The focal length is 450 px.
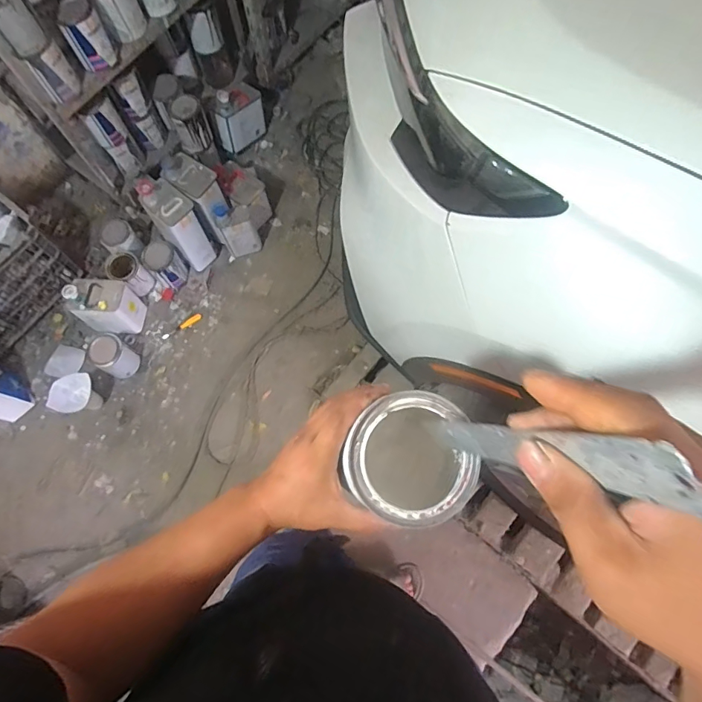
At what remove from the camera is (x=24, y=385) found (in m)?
1.393

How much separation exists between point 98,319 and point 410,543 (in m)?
1.162

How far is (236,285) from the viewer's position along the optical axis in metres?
1.585

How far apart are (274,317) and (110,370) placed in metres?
0.544

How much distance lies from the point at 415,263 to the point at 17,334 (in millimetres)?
1390

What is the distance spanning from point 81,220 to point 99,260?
0.191 metres

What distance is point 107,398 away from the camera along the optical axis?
4.626 feet

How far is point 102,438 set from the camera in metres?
1.373

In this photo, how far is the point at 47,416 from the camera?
136.3 cm

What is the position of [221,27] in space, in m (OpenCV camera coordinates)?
(-0.449, -1.106, 1.585)

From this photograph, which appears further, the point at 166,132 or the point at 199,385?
the point at 166,132

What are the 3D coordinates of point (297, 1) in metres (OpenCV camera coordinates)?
(-0.226, -1.410, 1.895)

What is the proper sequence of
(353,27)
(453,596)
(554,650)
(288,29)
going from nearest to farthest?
1. (353,27)
2. (453,596)
3. (554,650)
4. (288,29)

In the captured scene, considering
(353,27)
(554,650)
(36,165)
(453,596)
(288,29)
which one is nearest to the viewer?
(353,27)

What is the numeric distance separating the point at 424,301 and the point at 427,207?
1.215 feet

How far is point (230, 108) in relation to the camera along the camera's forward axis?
1.625 m

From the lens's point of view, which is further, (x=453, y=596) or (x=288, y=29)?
(x=288, y=29)

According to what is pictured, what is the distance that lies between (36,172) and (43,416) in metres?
0.903

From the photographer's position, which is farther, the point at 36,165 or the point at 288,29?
the point at 288,29

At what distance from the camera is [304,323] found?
151.6 cm

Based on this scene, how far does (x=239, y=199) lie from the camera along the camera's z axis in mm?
1561

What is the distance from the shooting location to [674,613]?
0.544 ft

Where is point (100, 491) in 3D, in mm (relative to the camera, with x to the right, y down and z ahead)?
(-786, 440, 1320)
